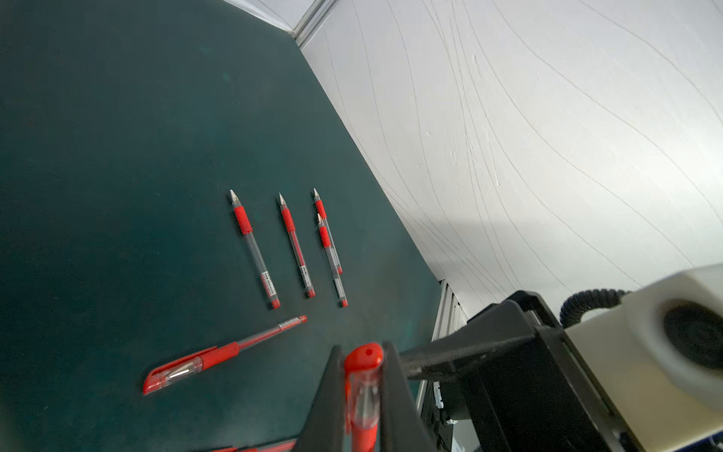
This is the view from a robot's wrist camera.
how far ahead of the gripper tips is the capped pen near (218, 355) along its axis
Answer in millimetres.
78 millimetres.
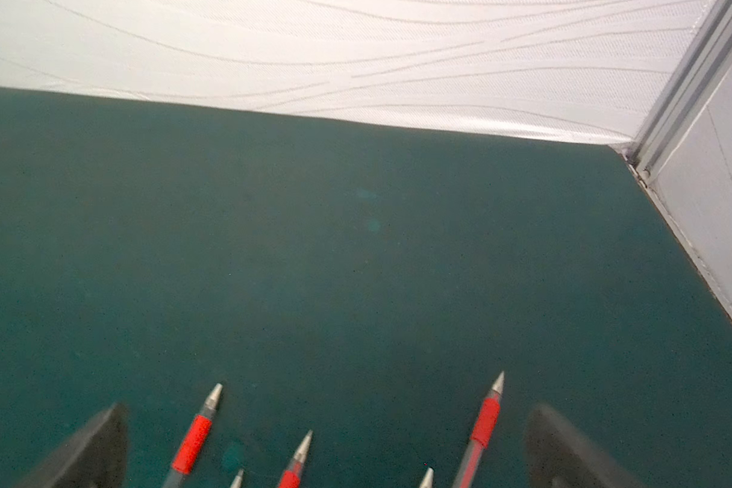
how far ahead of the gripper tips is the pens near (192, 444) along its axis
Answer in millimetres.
104 millimetres.
